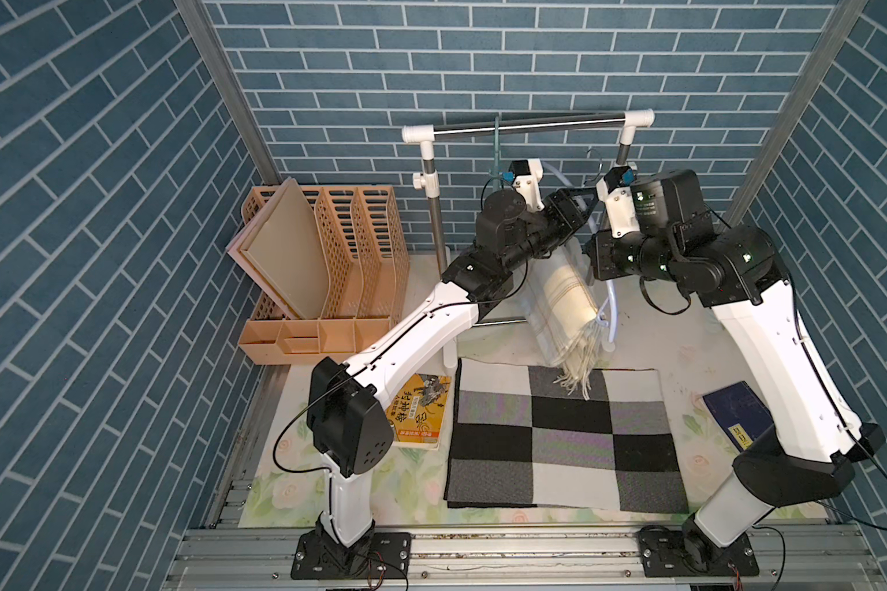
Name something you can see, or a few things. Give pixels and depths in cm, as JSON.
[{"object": "beige folder board", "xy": [283, 242], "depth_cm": 94.9}]
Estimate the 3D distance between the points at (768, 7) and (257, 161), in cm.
111.3
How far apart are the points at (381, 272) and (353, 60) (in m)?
0.523
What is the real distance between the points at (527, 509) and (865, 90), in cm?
98.3
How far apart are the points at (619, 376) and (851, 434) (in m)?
0.574
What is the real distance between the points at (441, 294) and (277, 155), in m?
0.729
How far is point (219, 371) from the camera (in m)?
0.867
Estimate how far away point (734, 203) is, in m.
1.120
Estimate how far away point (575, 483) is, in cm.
83.4
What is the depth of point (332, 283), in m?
1.053
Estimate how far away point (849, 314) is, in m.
0.797
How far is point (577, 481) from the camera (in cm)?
83.6
